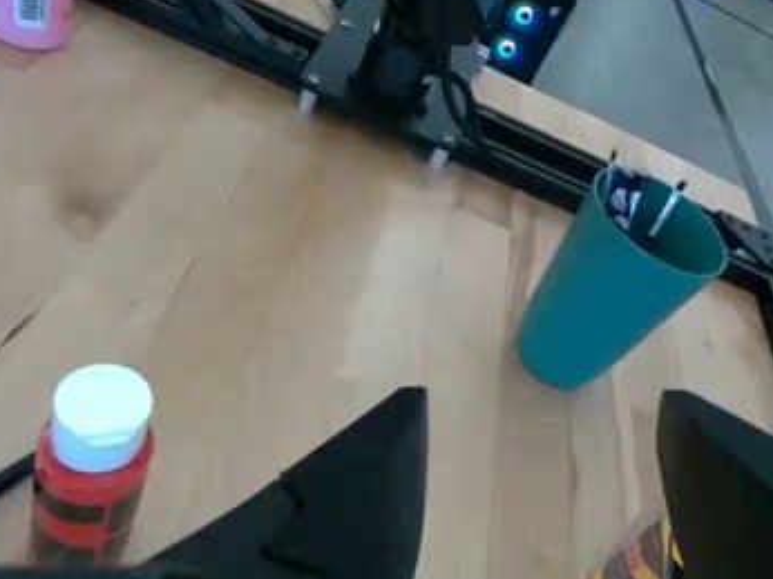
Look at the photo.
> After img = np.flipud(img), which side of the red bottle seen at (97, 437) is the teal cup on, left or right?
right
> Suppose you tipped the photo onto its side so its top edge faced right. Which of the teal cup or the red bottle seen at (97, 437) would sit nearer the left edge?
the red bottle
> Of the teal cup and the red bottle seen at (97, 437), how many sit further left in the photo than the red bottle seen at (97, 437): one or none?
none
